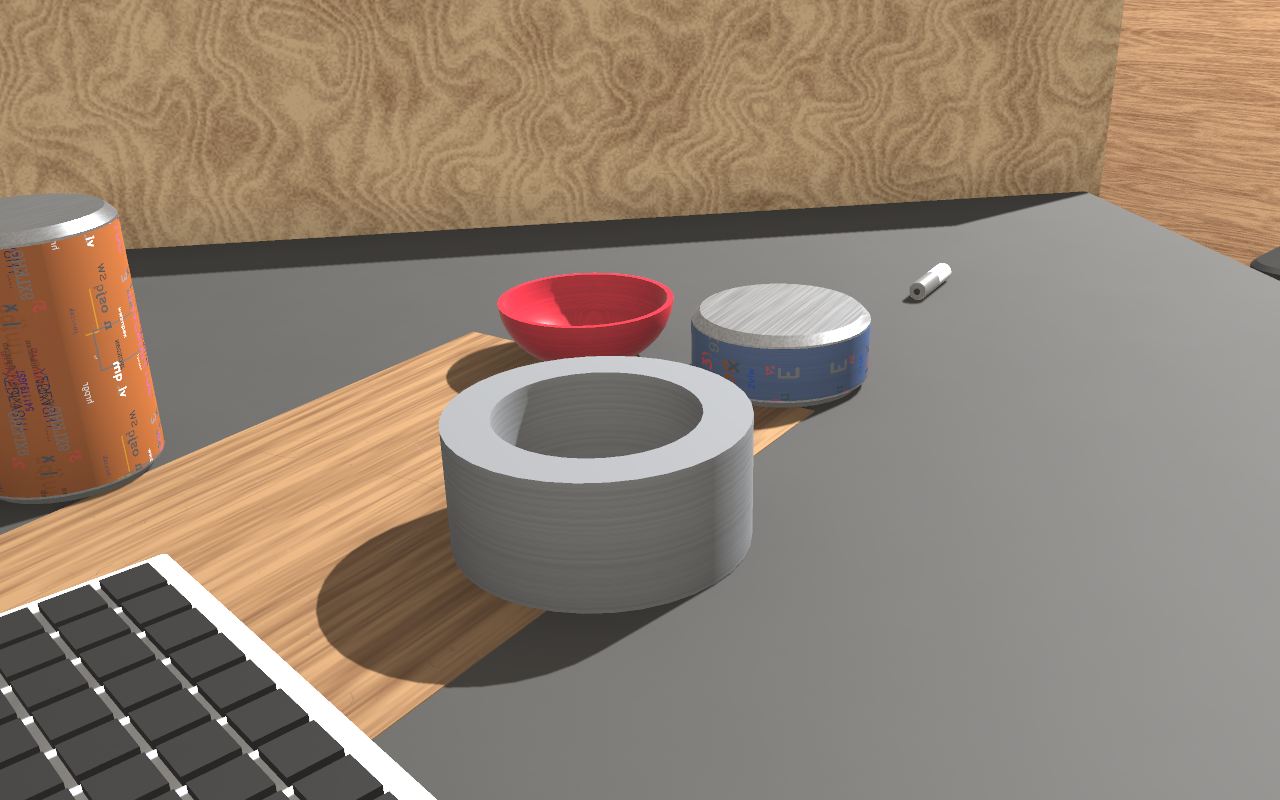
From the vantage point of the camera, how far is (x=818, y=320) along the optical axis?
1.774 feet

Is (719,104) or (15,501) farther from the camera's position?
(719,104)

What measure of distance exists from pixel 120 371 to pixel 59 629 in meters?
0.142

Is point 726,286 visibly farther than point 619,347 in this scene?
Yes

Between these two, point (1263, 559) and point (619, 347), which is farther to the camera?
point (619, 347)

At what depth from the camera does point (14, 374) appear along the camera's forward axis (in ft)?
1.453

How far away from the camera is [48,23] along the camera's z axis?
0.763 meters

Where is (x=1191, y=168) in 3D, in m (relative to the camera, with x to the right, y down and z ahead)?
(1.415, -0.594, 3.015)

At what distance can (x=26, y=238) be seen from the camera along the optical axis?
42.9 cm

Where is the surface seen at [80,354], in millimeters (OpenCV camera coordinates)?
(-215, -18, 452)

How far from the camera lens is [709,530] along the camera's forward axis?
391 mm

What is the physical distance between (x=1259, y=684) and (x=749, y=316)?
27.2 centimetres

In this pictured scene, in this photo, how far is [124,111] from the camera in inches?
31.10

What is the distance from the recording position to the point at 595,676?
0.356 metres

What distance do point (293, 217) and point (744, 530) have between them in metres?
0.536

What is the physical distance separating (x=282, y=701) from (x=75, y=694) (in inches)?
2.33

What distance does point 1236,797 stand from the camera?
0.988 feet
